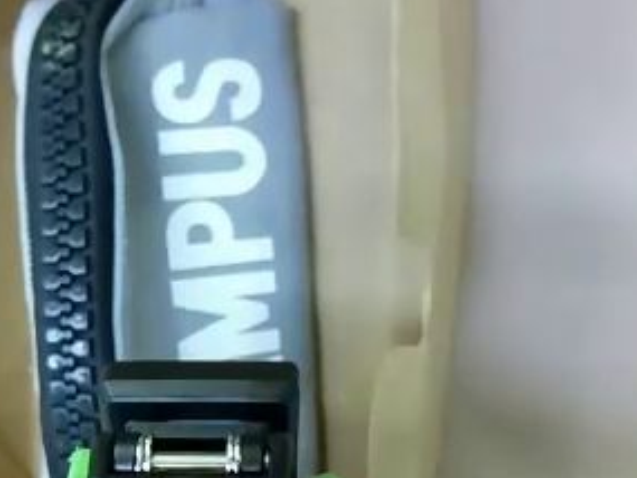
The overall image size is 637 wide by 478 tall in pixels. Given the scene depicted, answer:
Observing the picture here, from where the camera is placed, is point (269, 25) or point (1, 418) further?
point (1, 418)

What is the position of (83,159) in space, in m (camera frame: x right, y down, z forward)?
(-0.066, -0.023, 0.223)

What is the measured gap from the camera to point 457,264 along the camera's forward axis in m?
0.261

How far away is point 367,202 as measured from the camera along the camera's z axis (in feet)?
0.934

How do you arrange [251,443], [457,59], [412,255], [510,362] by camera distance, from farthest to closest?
1. [510,362]
2. [457,59]
3. [412,255]
4. [251,443]

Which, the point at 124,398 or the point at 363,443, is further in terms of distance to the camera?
the point at 363,443

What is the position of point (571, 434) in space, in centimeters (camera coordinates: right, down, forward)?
(8.8, 6.4, 26.4)

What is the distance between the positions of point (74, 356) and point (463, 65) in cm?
14.5

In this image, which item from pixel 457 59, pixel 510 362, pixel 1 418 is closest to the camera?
pixel 457 59

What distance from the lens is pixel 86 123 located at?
224mm

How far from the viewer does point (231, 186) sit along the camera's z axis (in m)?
0.267

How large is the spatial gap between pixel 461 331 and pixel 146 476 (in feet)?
0.604

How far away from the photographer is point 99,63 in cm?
22.8

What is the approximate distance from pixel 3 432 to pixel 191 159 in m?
0.153

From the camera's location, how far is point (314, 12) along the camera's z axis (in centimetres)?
28.6

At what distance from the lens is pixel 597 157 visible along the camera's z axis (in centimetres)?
25.9

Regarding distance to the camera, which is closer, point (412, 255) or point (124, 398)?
point (124, 398)

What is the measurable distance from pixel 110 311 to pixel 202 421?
113 mm

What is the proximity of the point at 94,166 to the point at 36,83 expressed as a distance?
1.31 inches

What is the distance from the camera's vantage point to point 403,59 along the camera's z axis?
0.648 ft

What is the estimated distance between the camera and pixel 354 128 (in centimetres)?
28.5

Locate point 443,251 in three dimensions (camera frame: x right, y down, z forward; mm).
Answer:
(35, 3, 225)

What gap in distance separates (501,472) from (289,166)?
0.129m
